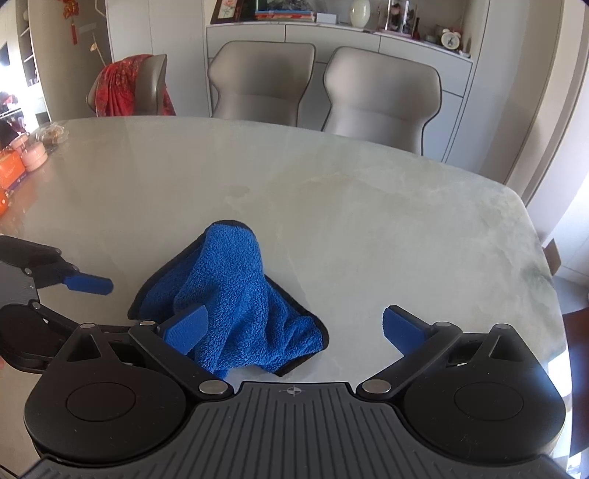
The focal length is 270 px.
Prompt: What's the as-the-crow-flies distance from the point at (401, 85) to the point at (170, 79) (centimeters)? No need to be exact.
Response: 124 cm

Prompt: Please estimate how far the point at (192, 319) lies from the red cloth at (129, 85). (in centimeters) No need to be exact.
Response: 129 cm

Prompt: So which is further, the point at (199, 206) or the red cloth at (129, 85)?
Response: the red cloth at (129, 85)

Prompt: Could you tell me how far apart the point at (313, 231) and the point at (199, 206) really are (centimeters)? No need to be exact.
Response: 17 cm

Prompt: Estimate the distance between the camera and the point at (170, 79). (in centimeters) No need to be exact.
Response: 126 cm

